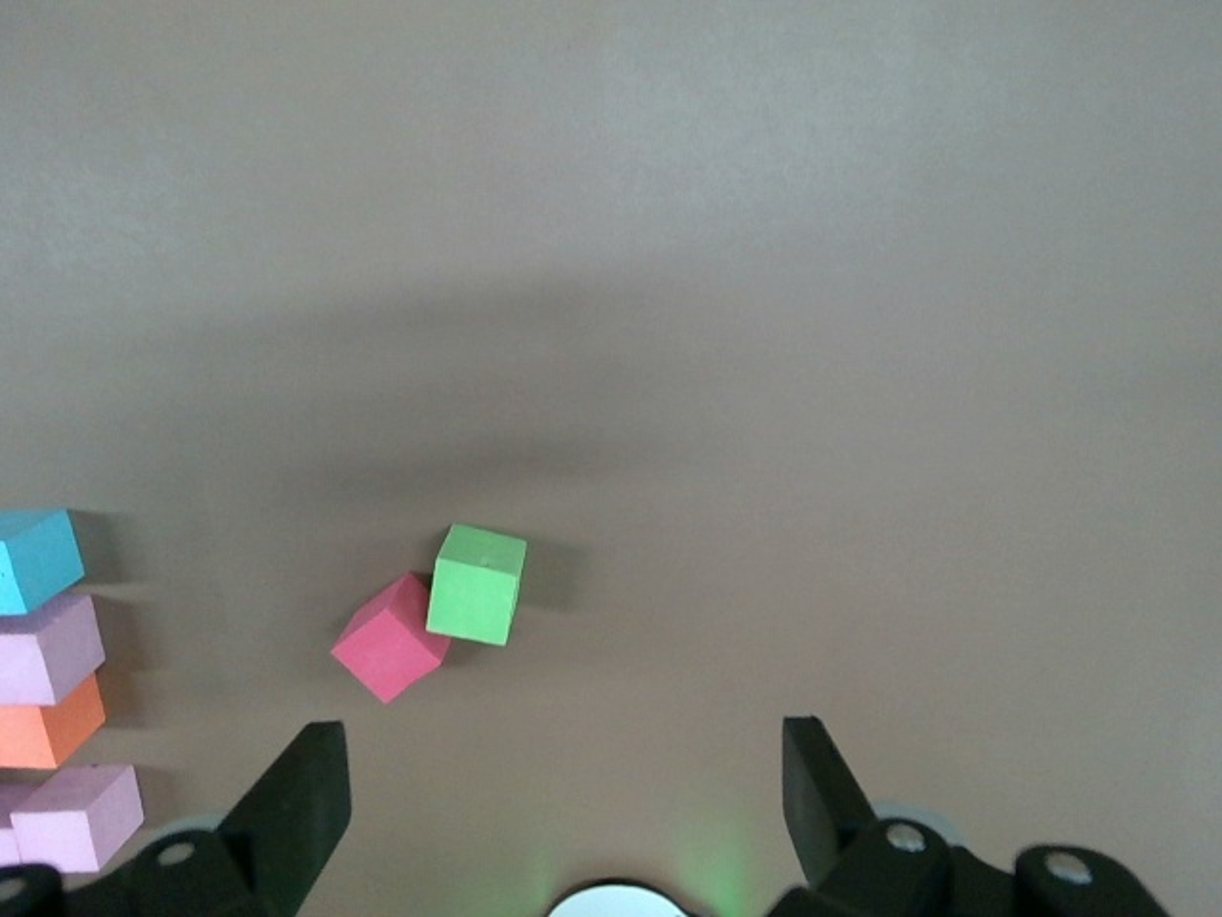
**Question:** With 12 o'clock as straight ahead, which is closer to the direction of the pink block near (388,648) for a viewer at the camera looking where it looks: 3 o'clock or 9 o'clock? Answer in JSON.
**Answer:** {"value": "9 o'clock"}

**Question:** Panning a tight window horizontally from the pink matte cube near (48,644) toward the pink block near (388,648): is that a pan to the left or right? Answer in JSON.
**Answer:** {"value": "right"}

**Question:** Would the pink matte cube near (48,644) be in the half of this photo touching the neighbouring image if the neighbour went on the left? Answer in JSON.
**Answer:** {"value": "yes"}

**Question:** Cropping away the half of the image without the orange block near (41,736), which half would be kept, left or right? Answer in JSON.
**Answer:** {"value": "left"}

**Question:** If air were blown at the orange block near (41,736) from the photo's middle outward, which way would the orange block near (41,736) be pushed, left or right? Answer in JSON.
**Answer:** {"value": "left"}

